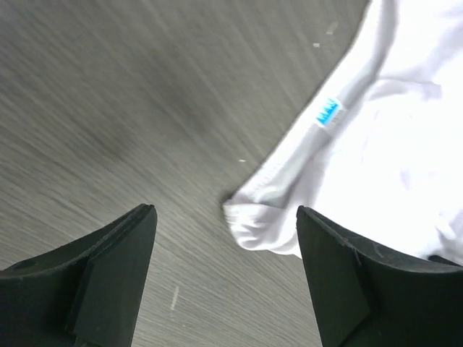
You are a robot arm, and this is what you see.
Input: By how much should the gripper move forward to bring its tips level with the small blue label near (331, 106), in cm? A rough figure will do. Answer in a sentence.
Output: To be level with the small blue label near (331, 106), the gripper must still advance 11 cm.
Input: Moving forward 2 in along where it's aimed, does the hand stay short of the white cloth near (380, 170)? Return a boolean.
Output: true
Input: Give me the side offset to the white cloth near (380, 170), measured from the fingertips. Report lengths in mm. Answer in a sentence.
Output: The lateral shift required before the jaws line up with the white cloth near (380, 170) is 155 mm to the right.
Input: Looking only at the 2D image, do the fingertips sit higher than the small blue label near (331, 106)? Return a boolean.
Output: False.
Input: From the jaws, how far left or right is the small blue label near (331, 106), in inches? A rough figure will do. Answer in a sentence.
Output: Laterally, the small blue label near (331, 106) lies away from the gripper tips by 3 in to the right.
